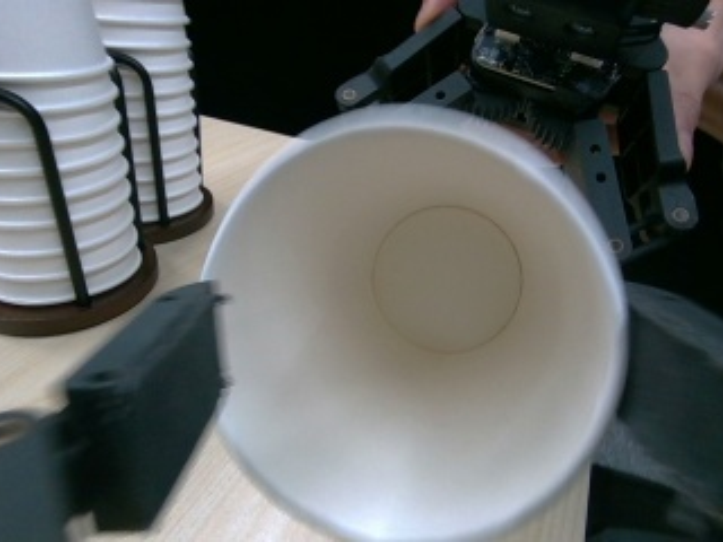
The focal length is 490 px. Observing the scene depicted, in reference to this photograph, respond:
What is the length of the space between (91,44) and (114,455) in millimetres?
242

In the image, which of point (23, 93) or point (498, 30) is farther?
point (23, 93)

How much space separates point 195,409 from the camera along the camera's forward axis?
83mm

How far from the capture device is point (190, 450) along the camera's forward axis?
8.3 cm

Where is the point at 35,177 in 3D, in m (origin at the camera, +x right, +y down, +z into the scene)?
(-0.157, -0.045, 0.236)

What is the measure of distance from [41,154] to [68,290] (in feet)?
0.26

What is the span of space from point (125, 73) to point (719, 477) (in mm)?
338

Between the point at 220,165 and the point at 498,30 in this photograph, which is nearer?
the point at 498,30

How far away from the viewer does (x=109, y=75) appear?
26.3 centimetres

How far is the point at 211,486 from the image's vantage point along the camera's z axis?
205 millimetres

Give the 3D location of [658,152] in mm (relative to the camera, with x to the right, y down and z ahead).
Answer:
(89, -36, 145)

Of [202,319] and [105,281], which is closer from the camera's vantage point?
[202,319]

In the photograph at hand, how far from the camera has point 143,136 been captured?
1.063 ft

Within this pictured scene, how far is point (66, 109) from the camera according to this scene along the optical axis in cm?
23.1

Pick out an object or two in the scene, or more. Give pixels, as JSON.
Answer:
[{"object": "empty cup", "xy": [446, 283]}]

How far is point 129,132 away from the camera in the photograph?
32.0 cm

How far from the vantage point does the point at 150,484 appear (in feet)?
0.23
